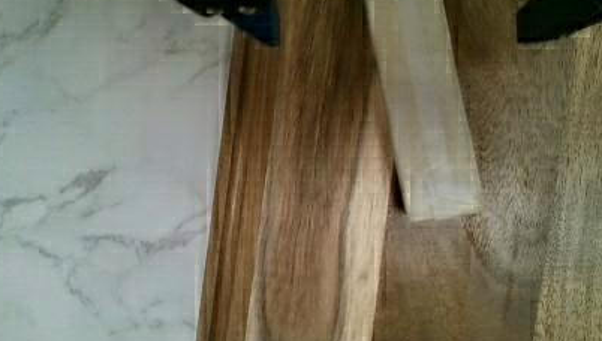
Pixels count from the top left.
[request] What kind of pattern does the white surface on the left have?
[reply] Grey marble veining
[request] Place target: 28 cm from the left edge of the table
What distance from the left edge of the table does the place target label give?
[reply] 28 cm
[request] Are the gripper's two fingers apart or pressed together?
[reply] Apart
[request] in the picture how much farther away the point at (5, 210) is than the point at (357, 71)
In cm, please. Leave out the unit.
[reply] 6.4
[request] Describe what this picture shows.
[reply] A pale, block-like object rests on a brown wooden board beside a white marble-patterned surface, with dark gripper tips at the top edge.
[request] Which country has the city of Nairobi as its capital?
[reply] Nairobi is the capital of Kenya.
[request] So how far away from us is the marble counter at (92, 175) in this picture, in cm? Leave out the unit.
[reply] 28.2
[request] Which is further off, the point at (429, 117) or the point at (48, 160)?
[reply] point at (48, 160)
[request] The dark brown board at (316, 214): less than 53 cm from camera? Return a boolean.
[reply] True
